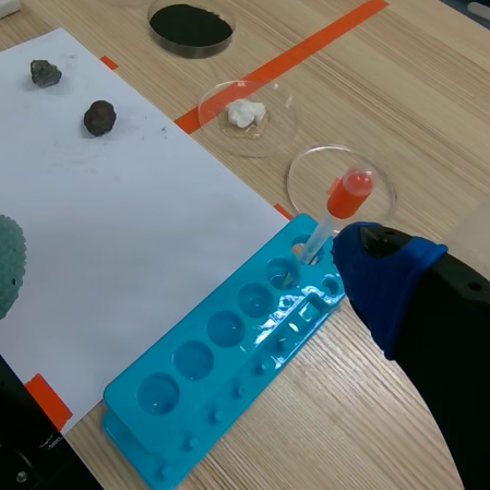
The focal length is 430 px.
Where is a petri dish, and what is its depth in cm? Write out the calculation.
Pixel: (263, 140)
Edge pixels: (199, 118), (297, 118)
Span in pixels = 297 - 199 = 98 px
True span: about 9.0 cm
Distance = focal length * true span / span in pixels = 430 * 9.0 / 98 = 39.5 cm
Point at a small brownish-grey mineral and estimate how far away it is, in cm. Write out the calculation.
Pixel: (98, 119)
Edge pixels: (89, 132), (110, 104)
Span in pixels = sqrt((110 - 89)^2 + (132 - 104)^2) = 35 px
True span: about 2.8 cm
Distance = focal length * true span / span in pixels = 430 * 2.8 / 35 = 34.4 cm
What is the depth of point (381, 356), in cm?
29.0
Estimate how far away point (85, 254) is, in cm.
30.1
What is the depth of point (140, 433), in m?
0.20
